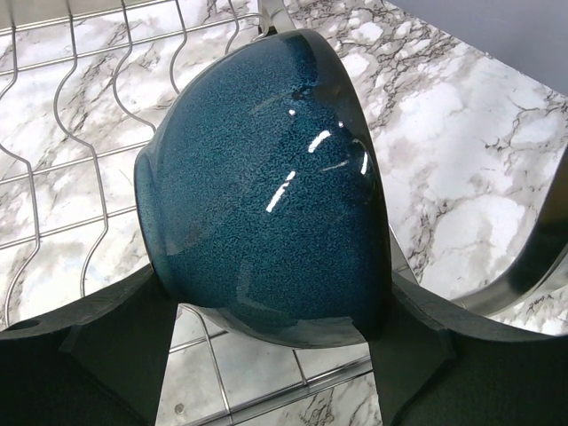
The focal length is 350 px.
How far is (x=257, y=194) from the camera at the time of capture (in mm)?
86

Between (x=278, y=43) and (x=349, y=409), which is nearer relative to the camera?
(x=278, y=43)

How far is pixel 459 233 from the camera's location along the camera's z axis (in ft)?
0.824

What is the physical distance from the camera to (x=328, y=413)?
0.209 meters

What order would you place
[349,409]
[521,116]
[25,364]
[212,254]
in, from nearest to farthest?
1. [25,364]
2. [212,254]
3. [349,409]
4. [521,116]

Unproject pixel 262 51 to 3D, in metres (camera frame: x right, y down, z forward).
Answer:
(-0.007, -0.046, 0.096)

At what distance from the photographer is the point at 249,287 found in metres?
0.093

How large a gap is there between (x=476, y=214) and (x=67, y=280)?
0.293m

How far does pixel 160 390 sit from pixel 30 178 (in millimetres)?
220

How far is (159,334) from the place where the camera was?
0.118 meters

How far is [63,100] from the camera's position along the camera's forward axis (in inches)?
11.03

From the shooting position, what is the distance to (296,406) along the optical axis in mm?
210

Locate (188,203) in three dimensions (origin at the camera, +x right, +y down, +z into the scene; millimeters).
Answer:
(-27, -4, 94)

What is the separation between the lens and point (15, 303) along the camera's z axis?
8.90 inches

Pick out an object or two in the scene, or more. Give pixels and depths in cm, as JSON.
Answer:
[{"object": "teal bowl", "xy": [267, 186], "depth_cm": 8.5}]

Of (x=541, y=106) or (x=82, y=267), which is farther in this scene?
(x=541, y=106)

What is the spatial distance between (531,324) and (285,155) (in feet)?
0.775

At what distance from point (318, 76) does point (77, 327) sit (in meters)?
0.080
